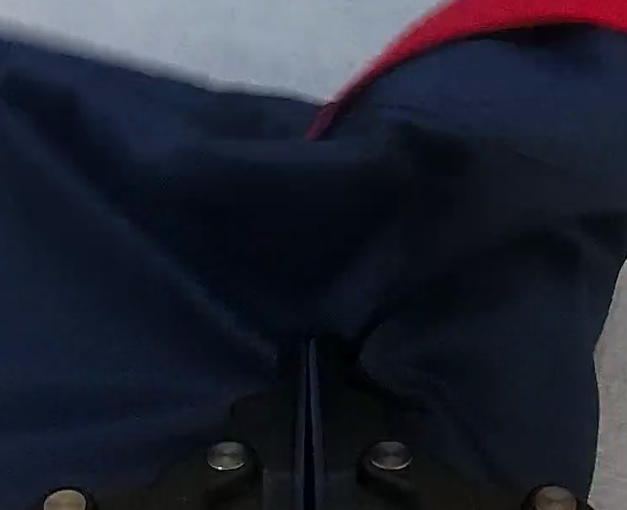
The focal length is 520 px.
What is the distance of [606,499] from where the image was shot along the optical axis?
10.8cm

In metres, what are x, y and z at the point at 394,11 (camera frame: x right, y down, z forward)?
(0.029, -0.084, 0.166)

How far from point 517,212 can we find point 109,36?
0.153 m

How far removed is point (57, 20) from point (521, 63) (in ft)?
0.565

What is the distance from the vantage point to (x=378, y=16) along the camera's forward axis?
16.5cm

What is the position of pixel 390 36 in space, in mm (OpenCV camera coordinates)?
(26, -72, 162)

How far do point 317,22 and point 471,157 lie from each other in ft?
0.303

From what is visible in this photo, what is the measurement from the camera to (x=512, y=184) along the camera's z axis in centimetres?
10.2

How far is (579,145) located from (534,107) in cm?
1.3

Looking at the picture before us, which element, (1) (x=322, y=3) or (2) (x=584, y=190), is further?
(1) (x=322, y=3)

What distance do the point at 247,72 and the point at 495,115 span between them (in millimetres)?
87

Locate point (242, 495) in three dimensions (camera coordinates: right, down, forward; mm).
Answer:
(-11, 37, 73)

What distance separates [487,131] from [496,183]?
0.036 feet

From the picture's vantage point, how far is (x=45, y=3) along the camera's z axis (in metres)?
0.180

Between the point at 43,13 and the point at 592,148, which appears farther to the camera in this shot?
the point at 43,13

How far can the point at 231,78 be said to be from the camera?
0.158 meters

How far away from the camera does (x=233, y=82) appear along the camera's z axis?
15.7cm

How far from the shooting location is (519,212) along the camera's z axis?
0.102 meters

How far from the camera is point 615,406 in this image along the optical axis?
11.7cm

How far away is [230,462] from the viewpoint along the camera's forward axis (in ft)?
0.244
